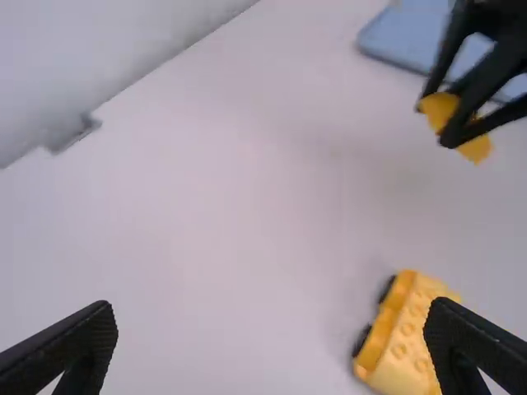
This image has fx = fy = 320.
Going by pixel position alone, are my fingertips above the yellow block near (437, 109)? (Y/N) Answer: N
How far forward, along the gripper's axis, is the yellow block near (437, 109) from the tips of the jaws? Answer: 6.0 in
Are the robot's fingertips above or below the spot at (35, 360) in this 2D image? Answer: above
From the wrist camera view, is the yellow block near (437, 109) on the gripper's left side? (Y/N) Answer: N
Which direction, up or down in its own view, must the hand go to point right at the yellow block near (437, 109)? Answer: up
